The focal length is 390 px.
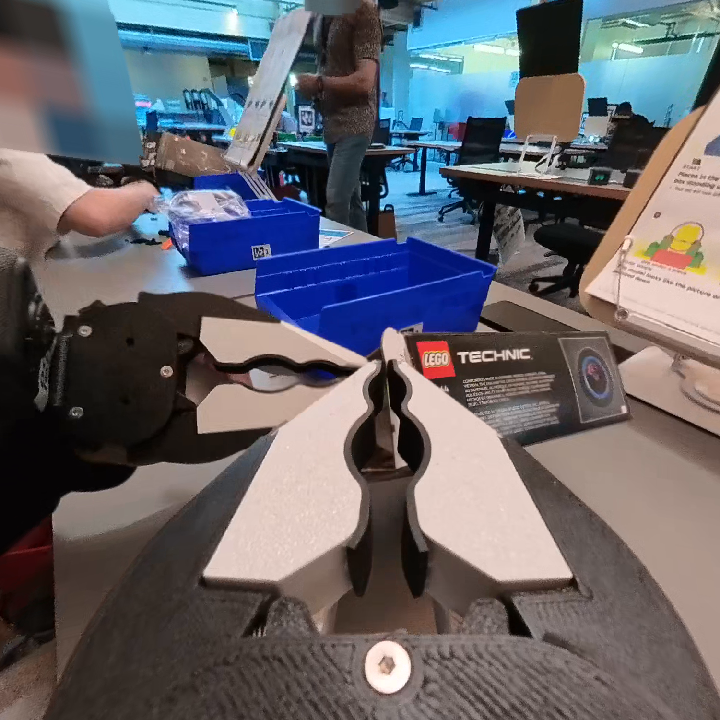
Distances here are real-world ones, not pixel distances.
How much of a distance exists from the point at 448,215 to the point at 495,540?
215.45 inches

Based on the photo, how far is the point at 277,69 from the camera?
124.0 centimetres

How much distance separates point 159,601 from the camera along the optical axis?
5.9cm

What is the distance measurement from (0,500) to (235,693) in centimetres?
26.7

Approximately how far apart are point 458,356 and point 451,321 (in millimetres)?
386

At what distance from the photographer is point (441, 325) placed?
0.558 meters

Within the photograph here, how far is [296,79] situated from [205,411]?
2.722 metres

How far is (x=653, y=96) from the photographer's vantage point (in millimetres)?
4924

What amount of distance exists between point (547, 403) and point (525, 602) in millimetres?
175

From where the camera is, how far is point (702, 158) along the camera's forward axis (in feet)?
1.278

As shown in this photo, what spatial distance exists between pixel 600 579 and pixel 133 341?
0.215 m

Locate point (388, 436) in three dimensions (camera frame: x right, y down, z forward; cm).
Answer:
(1.4, 3.7, 17.8)

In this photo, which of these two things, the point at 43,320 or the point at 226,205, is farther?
the point at 226,205

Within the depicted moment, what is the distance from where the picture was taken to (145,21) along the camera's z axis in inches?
223.20

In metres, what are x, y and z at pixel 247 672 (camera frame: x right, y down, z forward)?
(-0.014, 0.040, 0.046)

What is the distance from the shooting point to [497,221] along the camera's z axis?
2.663 meters

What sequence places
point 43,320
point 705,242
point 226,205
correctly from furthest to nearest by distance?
point 226,205, point 705,242, point 43,320

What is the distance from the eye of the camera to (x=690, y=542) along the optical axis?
0.909 feet

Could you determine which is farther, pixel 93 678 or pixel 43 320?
pixel 43 320

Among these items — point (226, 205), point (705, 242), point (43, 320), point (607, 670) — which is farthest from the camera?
point (226, 205)

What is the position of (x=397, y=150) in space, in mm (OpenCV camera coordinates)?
(330, -1650, 3282)

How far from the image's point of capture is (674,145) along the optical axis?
41.3cm

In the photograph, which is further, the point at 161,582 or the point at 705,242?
the point at 705,242
